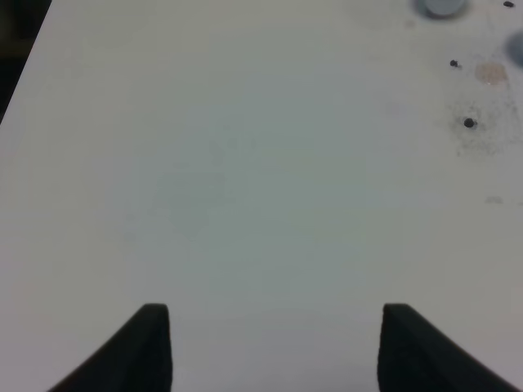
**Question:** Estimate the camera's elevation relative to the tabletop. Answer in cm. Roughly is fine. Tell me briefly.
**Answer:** The lens's height over the tabletop is 34 centimeters.

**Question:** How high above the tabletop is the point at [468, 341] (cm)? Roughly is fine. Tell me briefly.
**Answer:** Measured up from the tabletop, the point at [468, 341] is at 0 centimeters.

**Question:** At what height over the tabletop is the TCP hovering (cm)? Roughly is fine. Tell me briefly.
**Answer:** To bring its tips level with the tabletop, the hand must descend 22 centimeters.

